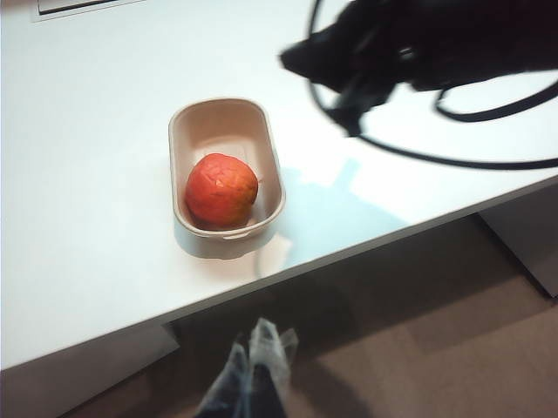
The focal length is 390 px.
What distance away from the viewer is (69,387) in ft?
2.862

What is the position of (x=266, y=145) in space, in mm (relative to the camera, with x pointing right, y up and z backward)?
(-23, 74, -457)

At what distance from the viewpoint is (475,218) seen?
1296 mm

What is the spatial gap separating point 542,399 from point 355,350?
479 mm

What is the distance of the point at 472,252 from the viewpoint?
1225mm

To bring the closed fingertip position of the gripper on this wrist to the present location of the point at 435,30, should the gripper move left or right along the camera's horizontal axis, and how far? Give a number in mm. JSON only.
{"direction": "right", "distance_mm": 88}

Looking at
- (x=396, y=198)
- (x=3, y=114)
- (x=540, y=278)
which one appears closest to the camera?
(x=396, y=198)

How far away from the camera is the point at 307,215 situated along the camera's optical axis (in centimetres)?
44.3

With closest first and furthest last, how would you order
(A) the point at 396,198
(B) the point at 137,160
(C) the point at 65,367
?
1. (A) the point at 396,198
2. (B) the point at 137,160
3. (C) the point at 65,367

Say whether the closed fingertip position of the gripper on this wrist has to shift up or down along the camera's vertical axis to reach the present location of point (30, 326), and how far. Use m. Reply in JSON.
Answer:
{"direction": "down", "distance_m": 0.072}

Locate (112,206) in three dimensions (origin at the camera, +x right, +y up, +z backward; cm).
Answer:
(-19.7, 0.4, -45.0)

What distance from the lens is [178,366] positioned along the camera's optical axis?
3.488 feet

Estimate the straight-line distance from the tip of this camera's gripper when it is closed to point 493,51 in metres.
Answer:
0.197

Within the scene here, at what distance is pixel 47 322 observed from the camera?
37.7 cm

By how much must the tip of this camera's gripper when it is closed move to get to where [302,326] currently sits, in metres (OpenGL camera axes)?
(0.053, -0.289, -1.018)

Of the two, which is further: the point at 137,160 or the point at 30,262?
the point at 137,160

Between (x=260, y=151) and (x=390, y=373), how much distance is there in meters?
0.812

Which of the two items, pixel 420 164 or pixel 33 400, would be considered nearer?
pixel 420 164

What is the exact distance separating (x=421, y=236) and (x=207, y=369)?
0.752 meters

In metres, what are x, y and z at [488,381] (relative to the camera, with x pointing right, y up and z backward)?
(0.522, -0.444, -1.026)

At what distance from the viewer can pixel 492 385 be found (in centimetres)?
102.2

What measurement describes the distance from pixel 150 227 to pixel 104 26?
400 millimetres

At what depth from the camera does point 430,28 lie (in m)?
0.211

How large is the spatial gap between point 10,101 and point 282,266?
17.61 inches

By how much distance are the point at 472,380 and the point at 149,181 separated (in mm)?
975

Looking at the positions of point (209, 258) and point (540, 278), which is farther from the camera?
point (540, 278)

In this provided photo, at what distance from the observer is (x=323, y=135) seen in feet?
1.668
